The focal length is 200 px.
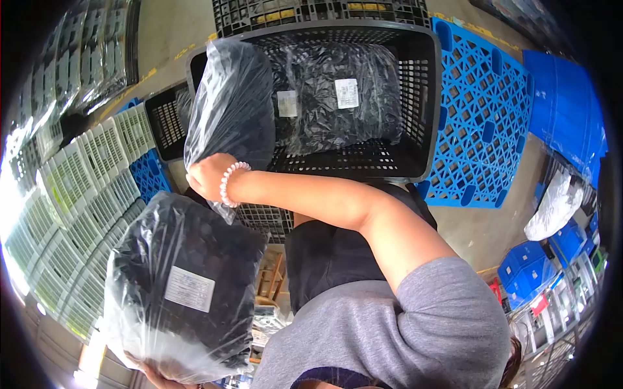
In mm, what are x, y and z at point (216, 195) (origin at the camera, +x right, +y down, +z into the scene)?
(-132, -11, 269)

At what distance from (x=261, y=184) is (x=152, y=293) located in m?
0.252

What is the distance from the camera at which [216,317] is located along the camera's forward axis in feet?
0.921

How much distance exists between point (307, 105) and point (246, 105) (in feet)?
0.631

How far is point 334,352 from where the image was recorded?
0.158 meters

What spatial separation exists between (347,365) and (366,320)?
5.1cm

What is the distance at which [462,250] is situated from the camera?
1.652 m

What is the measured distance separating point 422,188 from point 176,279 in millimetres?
1349

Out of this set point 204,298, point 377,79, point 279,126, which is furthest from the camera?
point 279,126

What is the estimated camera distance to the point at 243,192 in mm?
276

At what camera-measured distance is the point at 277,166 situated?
535 millimetres

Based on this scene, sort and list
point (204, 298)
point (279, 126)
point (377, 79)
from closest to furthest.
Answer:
1. point (204, 298)
2. point (377, 79)
3. point (279, 126)

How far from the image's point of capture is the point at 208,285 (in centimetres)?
28.9

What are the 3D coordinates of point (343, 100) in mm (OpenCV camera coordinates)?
(92, -262, 457)

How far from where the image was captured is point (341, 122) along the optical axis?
20.15 inches

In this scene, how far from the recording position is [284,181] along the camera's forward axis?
0.914 feet

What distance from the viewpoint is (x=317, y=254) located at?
482 mm

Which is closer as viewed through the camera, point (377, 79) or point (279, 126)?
point (377, 79)

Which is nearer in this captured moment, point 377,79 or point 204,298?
point 204,298

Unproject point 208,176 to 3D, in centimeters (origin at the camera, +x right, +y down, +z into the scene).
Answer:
(-14.3, -3.9, 26.2)

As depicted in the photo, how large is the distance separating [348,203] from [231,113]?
257 millimetres

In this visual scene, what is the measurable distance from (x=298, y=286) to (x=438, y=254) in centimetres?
35.8
